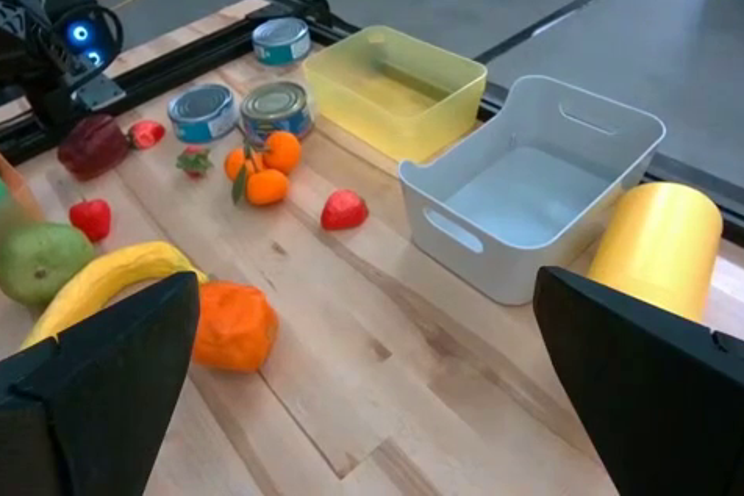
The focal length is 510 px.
does the tool need to go right to center on the white-looking bin at pixel column 511, row 197
Yes.
Under 70cm from my fingertips to the orange fruit at pixel column 282, row 146?
Yes.
The yellow bottle at pixel column 654, row 262, relative to the gripper: left side or right side? Answer in a sentence.
The side of the gripper that the yellow bottle at pixel column 654, row 262 is on is the right.
What's the along-axis gap between the gripper tips and the white-looking bin at pixel column 511, row 197? Answer in a sentence.
The fingertips would come level with the white-looking bin at pixel column 511, row 197 after a forward move of 36.1cm.
remaining TCP advance to the yellow bottle at pixel column 654, row 262? Answer in a sentence.
To be level with the yellow bottle at pixel column 654, row 262, the gripper must still advance 20.3cm.
